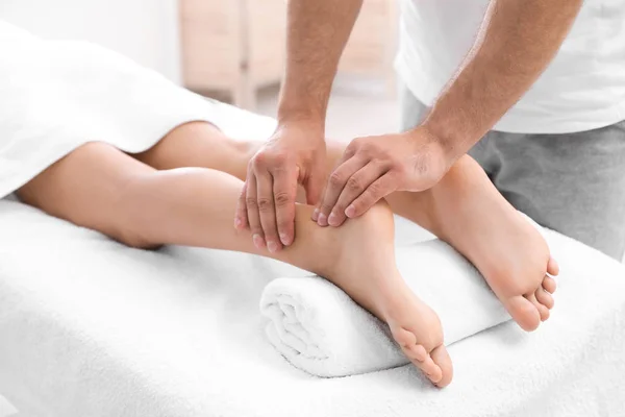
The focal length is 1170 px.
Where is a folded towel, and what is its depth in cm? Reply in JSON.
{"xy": [360, 334], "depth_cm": 169.6}
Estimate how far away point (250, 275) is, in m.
1.969
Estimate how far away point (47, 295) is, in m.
1.828
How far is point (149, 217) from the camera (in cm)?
196.7
